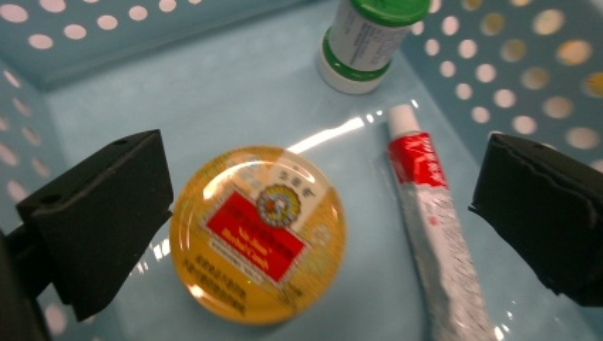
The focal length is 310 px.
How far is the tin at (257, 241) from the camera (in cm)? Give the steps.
Actual size ~ 6.9 cm
Opposite edges: (257, 147), (257, 323)
Size in pixels = 323 - 147 = 176 px
Depth = focal length * actual size / size in pixels = 310 * 6.9 / 176 = 12.2 cm
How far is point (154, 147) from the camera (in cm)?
7.6
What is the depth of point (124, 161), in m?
0.067
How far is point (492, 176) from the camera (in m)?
0.080
